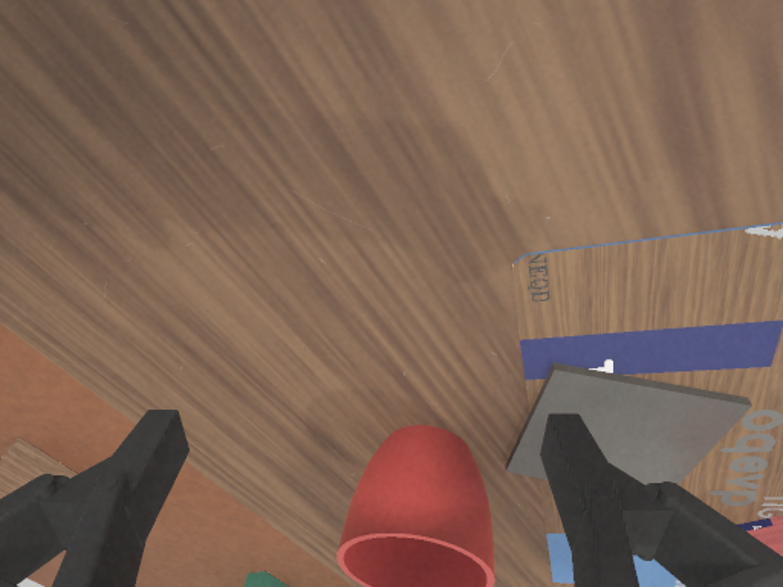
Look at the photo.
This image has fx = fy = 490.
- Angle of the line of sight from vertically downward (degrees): 40
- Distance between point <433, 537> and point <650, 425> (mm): 106
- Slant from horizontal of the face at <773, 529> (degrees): 90
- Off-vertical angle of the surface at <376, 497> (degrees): 4
